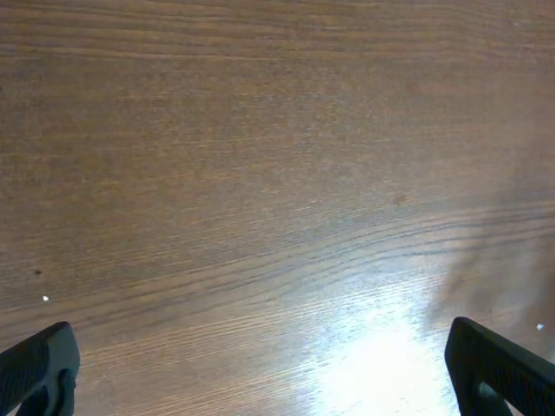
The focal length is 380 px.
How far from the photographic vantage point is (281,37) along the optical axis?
0.866ft

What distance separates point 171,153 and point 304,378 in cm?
19.5

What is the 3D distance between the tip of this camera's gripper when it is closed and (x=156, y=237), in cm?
16.4

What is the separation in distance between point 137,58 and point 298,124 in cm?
11.6

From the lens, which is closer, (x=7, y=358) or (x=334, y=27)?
(x=7, y=358)

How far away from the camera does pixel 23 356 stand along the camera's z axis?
0.239 feet

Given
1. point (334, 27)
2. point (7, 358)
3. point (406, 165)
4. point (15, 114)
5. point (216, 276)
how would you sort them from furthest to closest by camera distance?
point (406, 165)
point (334, 27)
point (216, 276)
point (15, 114)
point (7, 358)

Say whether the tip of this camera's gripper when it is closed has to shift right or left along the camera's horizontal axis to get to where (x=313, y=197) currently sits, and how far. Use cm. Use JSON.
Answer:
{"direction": "right", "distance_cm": 3.1}

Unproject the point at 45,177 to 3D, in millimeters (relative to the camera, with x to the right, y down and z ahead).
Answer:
(-136, -18, 215)

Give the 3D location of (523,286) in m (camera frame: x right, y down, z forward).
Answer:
(0.239, 0.076, 0.371)

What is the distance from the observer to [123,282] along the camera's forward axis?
0.23m

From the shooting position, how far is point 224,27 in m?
0.25

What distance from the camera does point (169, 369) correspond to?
9.79 inches

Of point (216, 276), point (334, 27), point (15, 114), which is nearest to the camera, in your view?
point (15, 114)

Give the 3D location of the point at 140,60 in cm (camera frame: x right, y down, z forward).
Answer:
(-8.6, -9.2, 23.1)

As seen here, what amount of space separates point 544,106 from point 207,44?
1.065 ft

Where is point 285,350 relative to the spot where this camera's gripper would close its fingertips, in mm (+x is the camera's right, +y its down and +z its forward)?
(10, 73, 185)

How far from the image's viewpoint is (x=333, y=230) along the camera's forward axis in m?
0.29

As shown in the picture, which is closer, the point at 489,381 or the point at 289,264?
the point at 489,381

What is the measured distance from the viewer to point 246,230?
0.863 feet

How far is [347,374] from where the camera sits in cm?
30.2

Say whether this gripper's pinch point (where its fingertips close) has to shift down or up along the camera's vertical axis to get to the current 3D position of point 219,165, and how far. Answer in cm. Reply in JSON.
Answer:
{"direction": "up", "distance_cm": 6.2}

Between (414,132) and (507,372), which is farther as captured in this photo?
(414,132)

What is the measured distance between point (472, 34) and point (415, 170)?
0.431 ft

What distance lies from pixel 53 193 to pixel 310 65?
0.629 feet

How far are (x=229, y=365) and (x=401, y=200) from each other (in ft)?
0.61

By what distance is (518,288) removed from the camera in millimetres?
368
